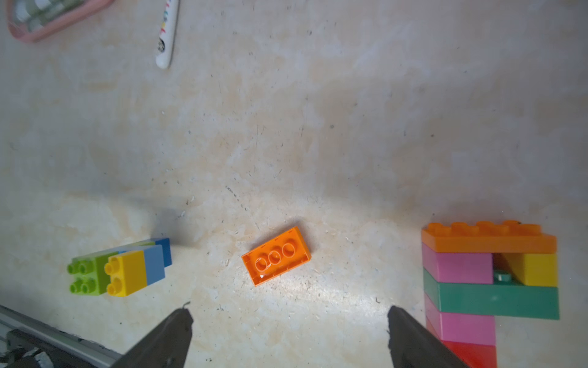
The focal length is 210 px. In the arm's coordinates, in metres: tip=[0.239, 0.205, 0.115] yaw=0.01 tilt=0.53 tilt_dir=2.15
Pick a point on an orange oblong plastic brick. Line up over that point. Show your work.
Orange oblong plastic brick: pixel (284, 252)
Going straight down, the gripper lands at: (324, 250)
Offset right in the image: about -0.034 m
Offset up in the image: about -0.002 m
Image right, in the arm's axes = (cos(yaw), sin(yaw)) = (cos(0.01), sin(0.01)) = (1.000, 0.010)
Image up, in the arm's axes = (-sin(yaw), cos(yaw)) = (-0.010, 1.000)
Move = offset right * image right + offset up * image up = -0.034 * (1.000, 0.010) + (-0.002) * (-0.010, 1.000) = (-0.034, -0.002) m
Target = tip + move = (0.239, 0.205) + (-0.034, -0.002) = (0.205, 0.203) m
Distance to move = sqrt((-0.034)^2 + (-0.002)^2) = 0.034 m
Lined up before moving (within 0.02 m)? 0.034 >= 0.02, so no
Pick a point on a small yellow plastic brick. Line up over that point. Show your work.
Small yellow plastic brick: pixel (125, 266)
Going straight down, the gripper lands at: (324, 250)
Offset right in the image: about -0.156 m
Offset up in the image: about -0.007 m
Image right, in the arm's axes = (cos(yaw), sin(yaw)) = (cos(0.01), sin(0.01)) = (1.000, 0.010)
Image up, in the arm's axes = (-sin(yaw), cos(yaw)) = (-0.010, 1.000)
Move = offset right * image right + offset up * image up = -0.156 * (1.000, 0.010) + (-0.007) * (-0.010, 1.000) = (-0.156, -0.009) m
Target = tip + move = (0.239, 0.205) + (-0.156, -0.009) = (0.083, 0.196) m
Distance to move = sqrt((-0.156)^2 + (-0.009)^2) = 0.156 m
Lined up before moving (within 0.02 m)? 0.156 >= 0.02, so no
